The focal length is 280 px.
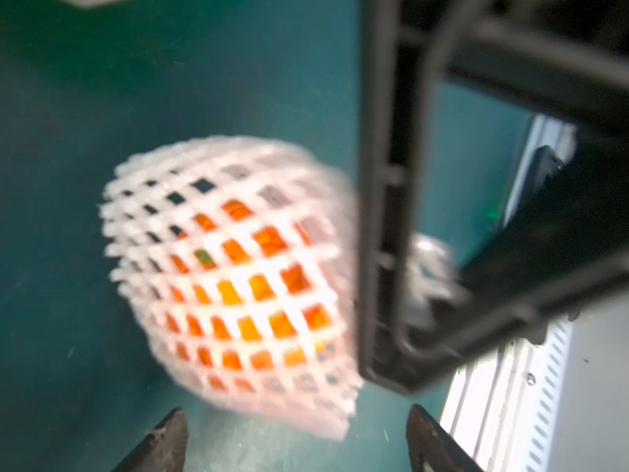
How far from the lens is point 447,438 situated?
0.076m

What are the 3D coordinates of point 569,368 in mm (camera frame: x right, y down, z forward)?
(251, 123, 285)

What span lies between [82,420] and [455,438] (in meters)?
0.234

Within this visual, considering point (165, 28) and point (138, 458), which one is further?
point (165, 28)

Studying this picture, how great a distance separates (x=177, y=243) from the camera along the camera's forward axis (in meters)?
0.081

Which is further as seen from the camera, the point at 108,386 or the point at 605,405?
the point at 605,405

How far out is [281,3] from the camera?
0.651ft

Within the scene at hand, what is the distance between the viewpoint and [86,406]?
113mm

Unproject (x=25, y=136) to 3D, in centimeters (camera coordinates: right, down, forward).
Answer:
(-13.2, -4.3, 12.0)

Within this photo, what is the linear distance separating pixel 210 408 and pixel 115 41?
0.186 meters

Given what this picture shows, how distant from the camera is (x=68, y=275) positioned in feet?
0.387

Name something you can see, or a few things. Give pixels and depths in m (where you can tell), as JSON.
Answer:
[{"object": "foam net", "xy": [232, 284]}, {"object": "orange", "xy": [293, 278], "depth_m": 0.081}]

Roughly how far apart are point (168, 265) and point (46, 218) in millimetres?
85

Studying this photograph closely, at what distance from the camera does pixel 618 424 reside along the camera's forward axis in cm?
30.9

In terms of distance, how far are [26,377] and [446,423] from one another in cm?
24.7

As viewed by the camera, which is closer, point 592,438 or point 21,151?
point 21,151

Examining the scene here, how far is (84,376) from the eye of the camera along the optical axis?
11.4 centimetres

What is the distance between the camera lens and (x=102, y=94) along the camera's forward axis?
13.7 centimetres
